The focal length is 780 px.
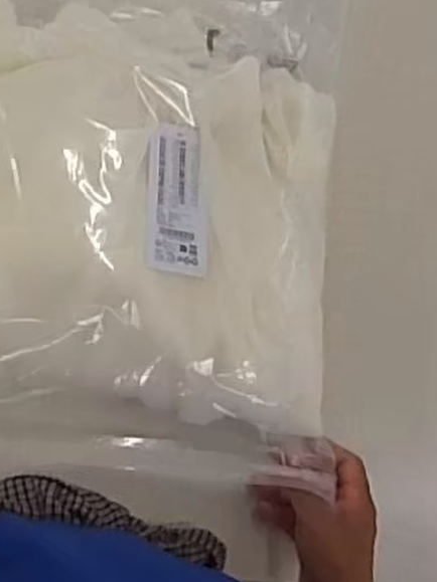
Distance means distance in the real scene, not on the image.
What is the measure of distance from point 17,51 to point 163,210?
0.162m

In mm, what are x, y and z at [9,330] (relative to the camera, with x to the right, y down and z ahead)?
(-152, 28, 554)

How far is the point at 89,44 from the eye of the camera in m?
0.605

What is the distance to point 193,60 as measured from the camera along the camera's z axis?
66.2 cm

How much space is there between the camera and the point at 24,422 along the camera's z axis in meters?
0.610

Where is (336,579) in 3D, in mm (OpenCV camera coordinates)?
(80, 200, 553)

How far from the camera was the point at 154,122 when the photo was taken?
1.980ft

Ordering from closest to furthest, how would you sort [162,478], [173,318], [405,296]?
[173,318]
[162,478]
[405,296]

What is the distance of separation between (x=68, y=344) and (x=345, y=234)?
0.921ft

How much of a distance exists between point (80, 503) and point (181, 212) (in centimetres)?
22.8

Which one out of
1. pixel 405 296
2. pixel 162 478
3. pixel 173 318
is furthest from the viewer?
pixel 405 296

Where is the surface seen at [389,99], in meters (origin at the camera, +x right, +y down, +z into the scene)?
(0.153, -0.175, 0.732)

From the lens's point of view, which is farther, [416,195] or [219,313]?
[416,195]

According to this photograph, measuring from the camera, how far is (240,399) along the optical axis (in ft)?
1.893

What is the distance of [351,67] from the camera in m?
0.724

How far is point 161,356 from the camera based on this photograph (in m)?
0.571

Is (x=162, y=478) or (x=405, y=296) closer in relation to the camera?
(x=162, y=478)

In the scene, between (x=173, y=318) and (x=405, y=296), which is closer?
(x=173, y=318)

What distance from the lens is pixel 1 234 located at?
21.63 inches

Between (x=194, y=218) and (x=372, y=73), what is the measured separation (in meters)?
0.250

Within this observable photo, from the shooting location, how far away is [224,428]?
624 mm

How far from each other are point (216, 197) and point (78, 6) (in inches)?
7.90

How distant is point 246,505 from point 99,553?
22.3 centimetres
